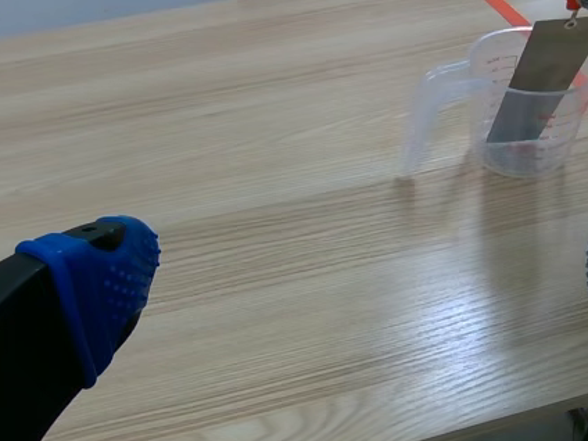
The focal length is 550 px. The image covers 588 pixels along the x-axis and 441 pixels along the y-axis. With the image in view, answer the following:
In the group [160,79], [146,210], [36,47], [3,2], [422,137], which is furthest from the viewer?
[3,2]

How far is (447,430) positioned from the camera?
0.28 metres

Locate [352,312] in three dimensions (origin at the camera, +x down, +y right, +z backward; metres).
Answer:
(0.058, 0.037, -0.341)

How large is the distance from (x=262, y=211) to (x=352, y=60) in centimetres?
22.8

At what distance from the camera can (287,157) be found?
0.46 m

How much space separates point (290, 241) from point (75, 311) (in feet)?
0.98

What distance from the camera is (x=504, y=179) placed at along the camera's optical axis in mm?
408

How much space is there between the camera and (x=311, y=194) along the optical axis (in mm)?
420

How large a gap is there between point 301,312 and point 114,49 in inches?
16.92

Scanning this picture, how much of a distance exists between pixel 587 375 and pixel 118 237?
0.28 m

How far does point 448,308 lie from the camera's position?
1.095 feet

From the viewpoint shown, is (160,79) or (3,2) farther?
(3,2)

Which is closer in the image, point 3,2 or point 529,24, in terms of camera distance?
point 529,24

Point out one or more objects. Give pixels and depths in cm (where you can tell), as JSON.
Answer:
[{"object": "clear beaker", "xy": [529, 104]}, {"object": "grey metal plate", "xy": [548, 82], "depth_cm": 35.2}]

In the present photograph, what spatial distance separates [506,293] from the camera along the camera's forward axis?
13.21 inches

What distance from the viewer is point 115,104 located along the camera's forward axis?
54.3 centimetres

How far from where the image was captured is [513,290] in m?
0.34

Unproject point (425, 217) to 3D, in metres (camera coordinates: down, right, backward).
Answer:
(-0.003, 0.095, -0.390)
